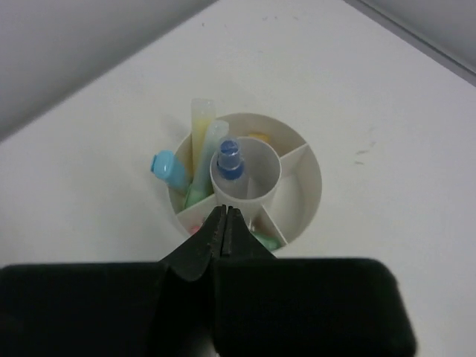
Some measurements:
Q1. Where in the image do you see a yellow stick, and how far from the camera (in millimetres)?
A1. <201, 126>, 279 mm

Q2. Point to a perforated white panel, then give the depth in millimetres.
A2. The camera can't see the perforated white panel from here.

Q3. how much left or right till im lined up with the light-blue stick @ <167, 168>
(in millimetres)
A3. Left 50 mm

